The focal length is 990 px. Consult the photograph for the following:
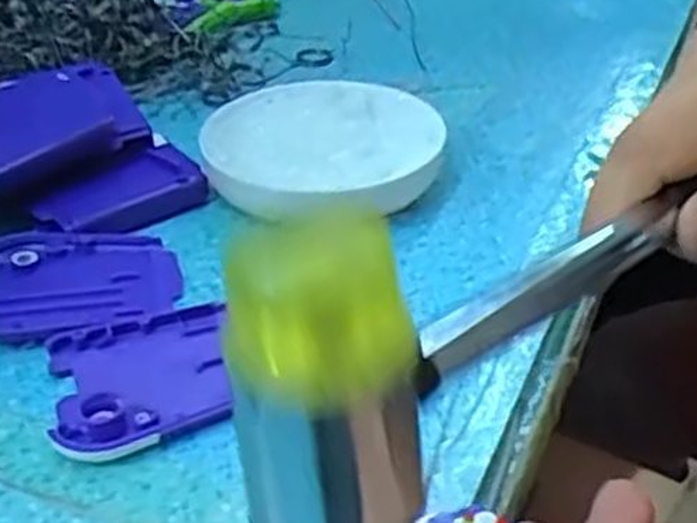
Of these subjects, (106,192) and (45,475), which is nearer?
(45,475)

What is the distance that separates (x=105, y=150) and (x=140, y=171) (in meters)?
0.015

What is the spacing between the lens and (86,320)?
1.007ft

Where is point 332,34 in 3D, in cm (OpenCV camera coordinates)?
(-0.8, -11.6, 50.6)

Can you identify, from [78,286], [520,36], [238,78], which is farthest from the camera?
[520,36]

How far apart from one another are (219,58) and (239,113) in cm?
8.4

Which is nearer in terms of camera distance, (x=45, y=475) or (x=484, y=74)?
(x=45, y=475)

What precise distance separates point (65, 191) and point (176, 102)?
0.348 feet

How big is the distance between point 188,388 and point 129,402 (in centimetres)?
1.7

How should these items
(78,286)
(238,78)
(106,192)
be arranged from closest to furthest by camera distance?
(78,286)
(106,192)
(238,78)

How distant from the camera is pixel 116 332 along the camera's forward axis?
0.989 feet

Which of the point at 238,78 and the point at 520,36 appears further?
the point at 520,36

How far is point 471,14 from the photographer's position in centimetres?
52.9

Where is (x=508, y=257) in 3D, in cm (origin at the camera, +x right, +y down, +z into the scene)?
(5.4, -0.1, 33.5)

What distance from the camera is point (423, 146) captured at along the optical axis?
386 mm

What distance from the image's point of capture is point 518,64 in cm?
47.6

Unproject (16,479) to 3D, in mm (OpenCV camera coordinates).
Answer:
(-86, 56, 257)

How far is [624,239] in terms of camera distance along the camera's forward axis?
244mm

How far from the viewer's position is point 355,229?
17.5cm

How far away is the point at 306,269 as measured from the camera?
0.171m

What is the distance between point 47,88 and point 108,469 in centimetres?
18.4

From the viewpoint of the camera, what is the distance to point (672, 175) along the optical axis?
0.836 ft

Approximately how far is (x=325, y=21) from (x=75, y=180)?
213 millimetres
